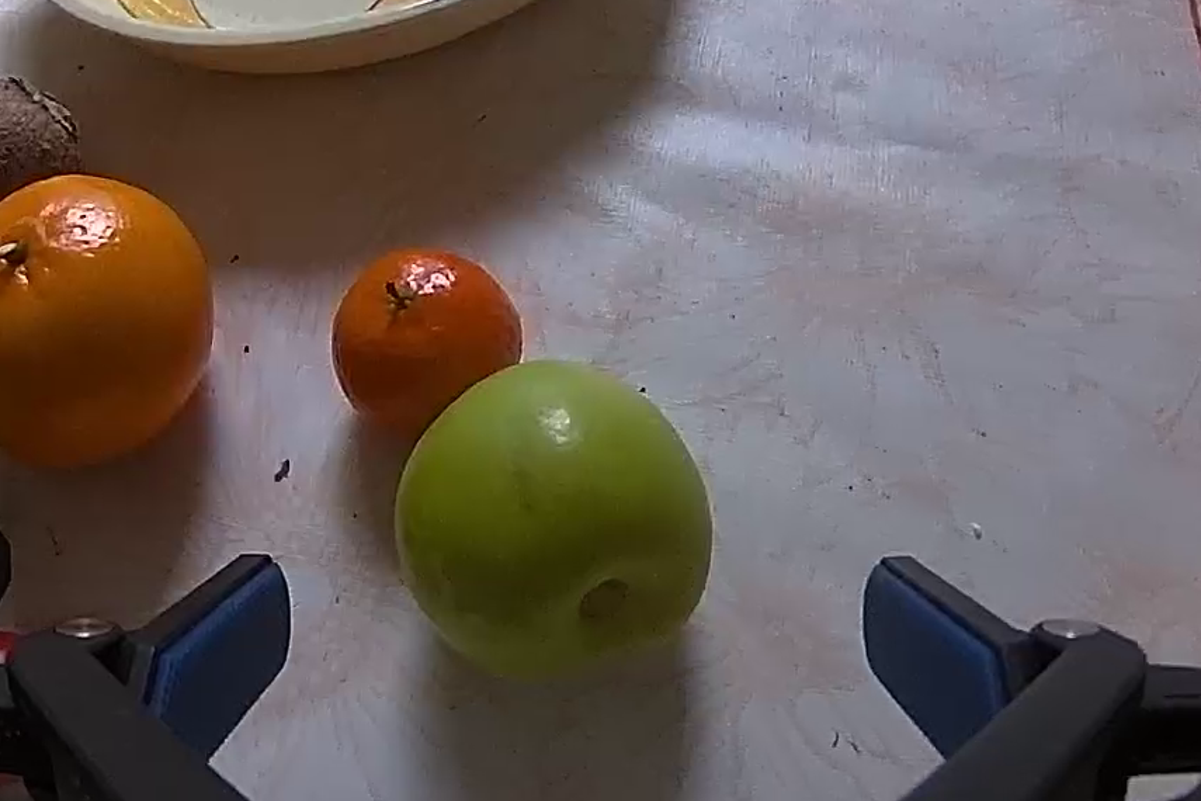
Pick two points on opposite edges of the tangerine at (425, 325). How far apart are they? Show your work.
True size ≈ 3.7 cm
Edges: (342, 392), (490, 275)
Size in pixels = sqrt((490 - 342)^2 + (392 - 275)^2) = 189 px
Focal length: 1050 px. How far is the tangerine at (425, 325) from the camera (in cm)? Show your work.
Distance = focal length * true size / size in pixels = 1050 * 3.7 / 189 = 20.6 cm
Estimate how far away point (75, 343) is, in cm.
18.3
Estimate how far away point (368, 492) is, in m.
0.21
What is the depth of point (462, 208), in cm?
24.3
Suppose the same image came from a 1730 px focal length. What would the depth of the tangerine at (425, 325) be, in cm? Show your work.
Distance = focal length * true size / size in pixels = 1730 * 3.7 / 189 = 33.9 cm
